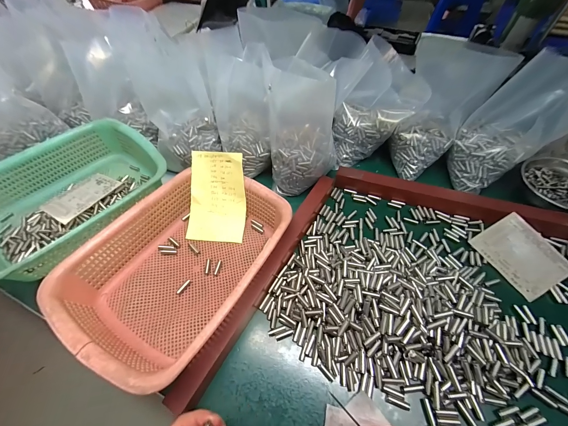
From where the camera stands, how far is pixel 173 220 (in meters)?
0.43

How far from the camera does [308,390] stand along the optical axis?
296 millimetres

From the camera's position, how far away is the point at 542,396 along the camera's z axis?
0.27 metres

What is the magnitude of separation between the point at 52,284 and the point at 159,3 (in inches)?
47.56

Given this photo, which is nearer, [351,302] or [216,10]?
[351,302]

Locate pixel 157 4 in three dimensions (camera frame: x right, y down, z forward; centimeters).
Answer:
(-52.1, -86.0, 100.3)

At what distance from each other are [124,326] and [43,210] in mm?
273

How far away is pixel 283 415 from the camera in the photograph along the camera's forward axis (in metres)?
0.28

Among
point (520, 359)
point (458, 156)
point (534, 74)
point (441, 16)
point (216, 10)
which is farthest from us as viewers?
point (441, 16)

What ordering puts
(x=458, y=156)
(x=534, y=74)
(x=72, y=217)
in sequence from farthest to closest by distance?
(x=458, y=156) → (x=72, y=217) → (x=534, y=74)

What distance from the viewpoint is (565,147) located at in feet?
1.43

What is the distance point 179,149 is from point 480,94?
1.703 feet

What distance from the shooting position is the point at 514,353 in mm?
294

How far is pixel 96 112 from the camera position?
0.47 metres

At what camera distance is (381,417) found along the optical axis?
277 mm

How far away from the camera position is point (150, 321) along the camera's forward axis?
344 millimetres

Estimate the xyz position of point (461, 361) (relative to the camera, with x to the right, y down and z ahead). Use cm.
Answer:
(20.7, 17.3, 28.3)

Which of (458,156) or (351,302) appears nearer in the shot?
(351,302)

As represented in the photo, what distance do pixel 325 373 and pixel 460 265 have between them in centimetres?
25.8

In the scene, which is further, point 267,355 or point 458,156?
point 458,156

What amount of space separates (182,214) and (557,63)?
59.1 cm

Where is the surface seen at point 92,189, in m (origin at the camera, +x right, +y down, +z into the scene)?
(-0.349, -0.043, 0.444)

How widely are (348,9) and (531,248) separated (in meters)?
2.05
